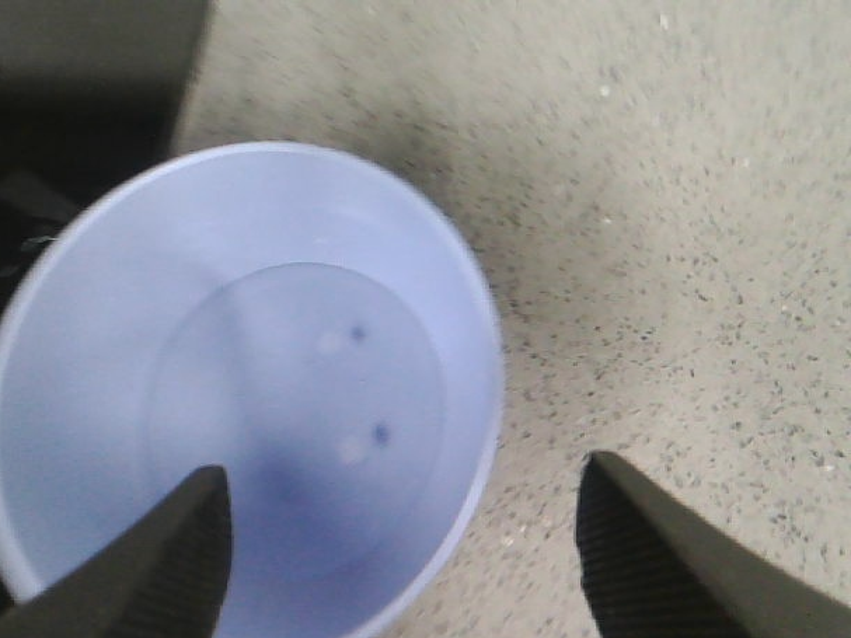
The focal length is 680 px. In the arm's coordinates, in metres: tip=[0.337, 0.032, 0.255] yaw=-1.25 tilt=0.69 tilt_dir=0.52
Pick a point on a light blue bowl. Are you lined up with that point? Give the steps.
Light blue bowl: at (267, 311)
Going straight down, the gripper lands at: (449, 520)
Error right in the picture ≈ -0.068 m
Error up in the picture ≈ 0.077 m
Picture right, in the arm's axes = (cos(yaw), sin(yaw)) = (cos(-1.25), sin(-1.25)) = (0.315, -0.949)
Picture up, in the arm's axes = (-sin(yaw), cos(yaw)) = (0.949, 0.315)
Move = error right × picture right + error up × picture up = -0.068 × (0.315, -0.949) + 0.077 × (0.949, 0.315) = (0.052, 0.089) m
Goal = tip + move = (0.337, 0.032) + (0.052, 0.089) = (0.389, 0.121) m
Distance to move = √(0.052² + 0.089²) = 0.103 m
Lined up (within 0.02 m)? 0.103 ≥ 0.02, so no
